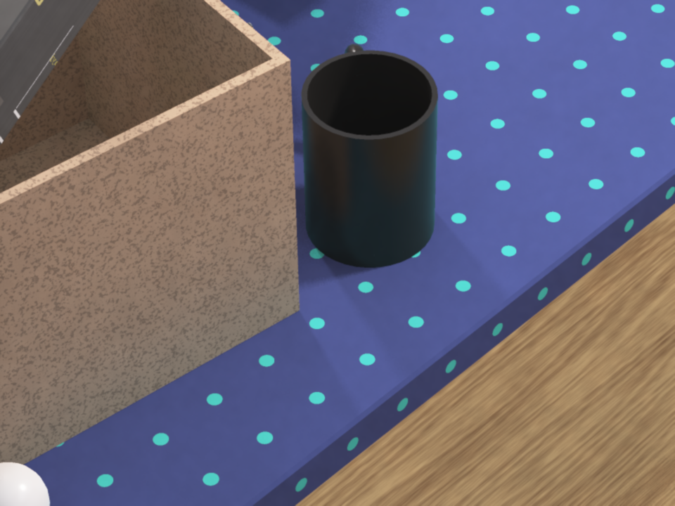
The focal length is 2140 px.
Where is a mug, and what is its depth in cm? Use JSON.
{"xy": [369, 175], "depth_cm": 109.7}
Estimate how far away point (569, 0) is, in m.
1.304
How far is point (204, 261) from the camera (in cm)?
104.9
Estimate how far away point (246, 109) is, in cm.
100.3
